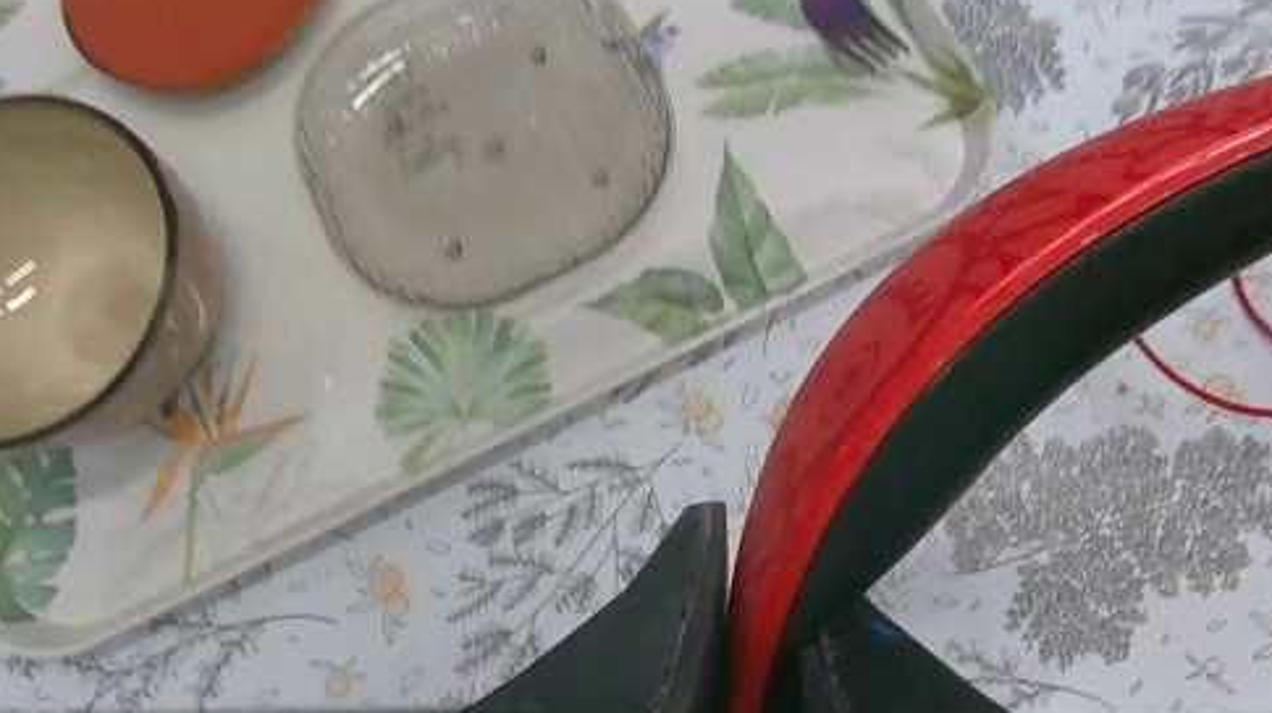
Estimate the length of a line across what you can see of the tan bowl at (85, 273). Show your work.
Real size ≈ 12.1 cm
Opposite edges: (83, 106), (83, 441)
Apparent size = 441 - 106 = 335 px
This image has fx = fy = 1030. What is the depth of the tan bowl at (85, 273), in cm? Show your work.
Depth = focal length · real size / apparent size = 1030 · 12.1 / 335 = 37.2 cm
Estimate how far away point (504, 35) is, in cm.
43.2
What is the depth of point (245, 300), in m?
0.42
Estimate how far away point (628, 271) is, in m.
0.41
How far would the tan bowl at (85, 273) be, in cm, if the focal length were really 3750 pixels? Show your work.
Depth = focal length · real size / apparent size = 3750 · 12.1 / 335 = 135.4 cm
